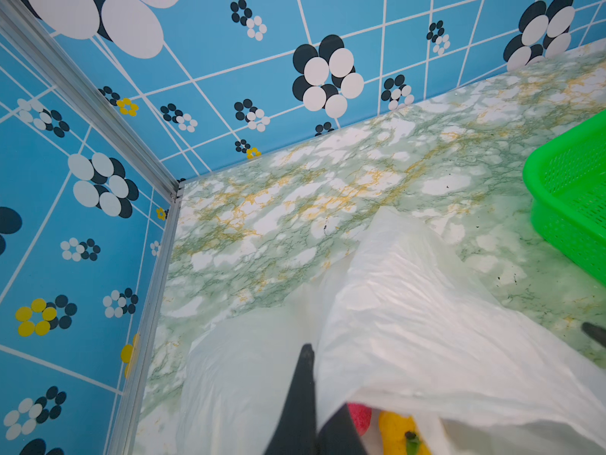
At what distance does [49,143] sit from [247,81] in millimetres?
356

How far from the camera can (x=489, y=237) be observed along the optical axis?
0.37 m

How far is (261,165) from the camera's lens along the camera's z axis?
24.03 inches

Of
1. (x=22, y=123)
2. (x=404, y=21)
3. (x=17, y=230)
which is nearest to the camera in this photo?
(x=17, y=230)

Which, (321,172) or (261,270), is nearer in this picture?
(261,270)

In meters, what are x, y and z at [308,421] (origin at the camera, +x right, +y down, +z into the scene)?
(0.002, 0.042, 0.063)

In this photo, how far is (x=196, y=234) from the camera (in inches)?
21.38

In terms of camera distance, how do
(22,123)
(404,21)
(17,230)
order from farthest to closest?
(404,21), (22,123), (17,230)

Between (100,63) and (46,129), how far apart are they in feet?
0.49

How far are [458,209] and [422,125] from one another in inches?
8.62

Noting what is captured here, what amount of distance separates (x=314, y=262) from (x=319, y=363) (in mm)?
357

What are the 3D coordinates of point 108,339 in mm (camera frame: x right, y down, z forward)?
(-325, 174, 454)

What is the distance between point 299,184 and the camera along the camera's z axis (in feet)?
1.77

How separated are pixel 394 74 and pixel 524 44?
0.31m

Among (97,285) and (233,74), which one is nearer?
(97,285)

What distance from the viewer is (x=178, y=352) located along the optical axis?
1.364ft

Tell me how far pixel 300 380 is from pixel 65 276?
0.50 m

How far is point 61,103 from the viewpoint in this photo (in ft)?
1.52

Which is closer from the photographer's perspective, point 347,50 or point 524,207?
point 524,207

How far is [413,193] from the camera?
0.45 metres

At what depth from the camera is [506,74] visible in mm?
549

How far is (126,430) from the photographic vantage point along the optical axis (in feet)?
1.27

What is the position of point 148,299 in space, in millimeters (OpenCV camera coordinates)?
(-317, 136, 548)
